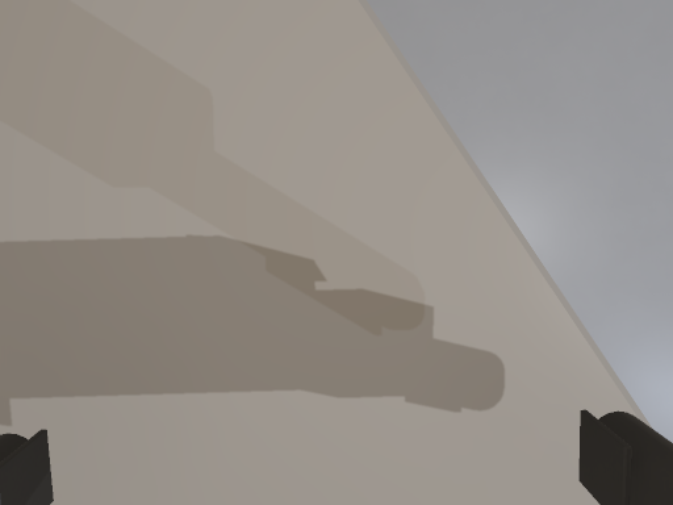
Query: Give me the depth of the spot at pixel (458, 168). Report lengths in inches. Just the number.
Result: 4.7
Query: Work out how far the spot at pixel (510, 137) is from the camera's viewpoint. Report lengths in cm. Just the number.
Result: 72.2
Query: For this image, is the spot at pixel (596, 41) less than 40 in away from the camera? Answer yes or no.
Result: Yes
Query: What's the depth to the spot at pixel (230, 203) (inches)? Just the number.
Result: 4.7
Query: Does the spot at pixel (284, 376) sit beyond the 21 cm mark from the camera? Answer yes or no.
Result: No
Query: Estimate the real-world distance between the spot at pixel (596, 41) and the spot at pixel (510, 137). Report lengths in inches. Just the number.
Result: 6.7
